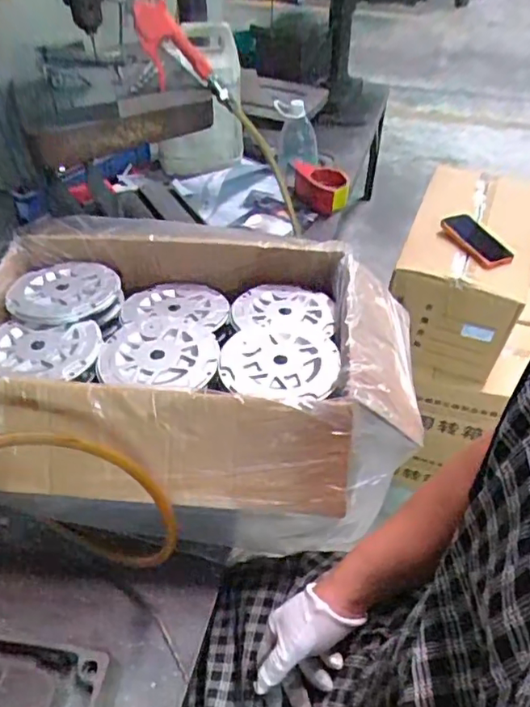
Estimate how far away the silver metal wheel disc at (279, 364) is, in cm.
62.9
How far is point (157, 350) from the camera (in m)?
0.649
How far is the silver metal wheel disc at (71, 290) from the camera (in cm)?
70.8
